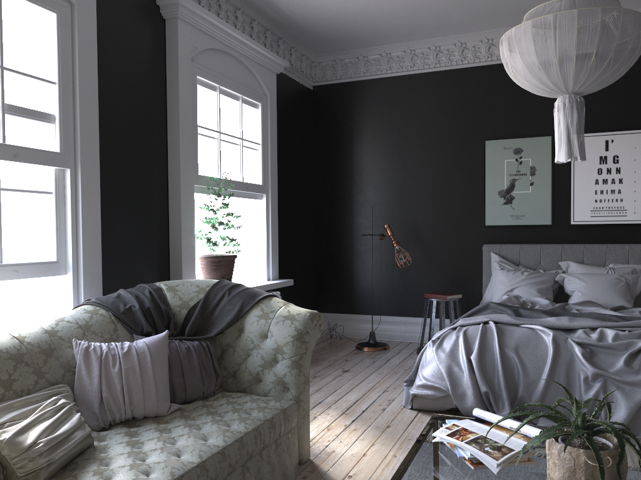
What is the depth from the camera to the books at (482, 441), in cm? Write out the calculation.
Edges: (446, 425), (506, 455)
Physical size across the line of sight ≈ 26.6 cm
Size in pixels = √((506 - 446)² + (455 - 425)²) = 67 px
Focal length ≈ 560 px
Distance from the camera = focal length × physical size / size in pixels = 560 × 26.6 / 67 = 222.3 cm
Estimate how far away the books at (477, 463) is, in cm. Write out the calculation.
Edges: (443, 443), (535, 451)
Physical size across the line of sight ≈ 36.3 cm
Size in pixels = √((535 - 443)² + (451 - 443)²) = 92 px
Distance from the camera = focal length × physical size / size in pixels = 560 × 36.3 / 92 = 221.0 cm
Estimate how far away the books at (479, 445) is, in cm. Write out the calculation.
Edges: (433, 435), (539, 430)
Physical size across the line of sight ≈ 41.2 cm
Size in pixels = √((539 - 433)² + (435 - 430)²) = 106 px
Distance from the camera = focal length × physical size / size in pixels = 560 × 41.2 / 106 = 217.7 cm
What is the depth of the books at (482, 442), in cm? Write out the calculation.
Edges: (446, 426), (506, 455)
Physical size across the line of sight ≈ 26.7 cm
Size in pixels = √((506 - 446)² + (455 - 426)²) = 67 px
Distance from the camera = focal length × physical size / size in pixels = 560 × 26.7 / 67 = 223.2 cm
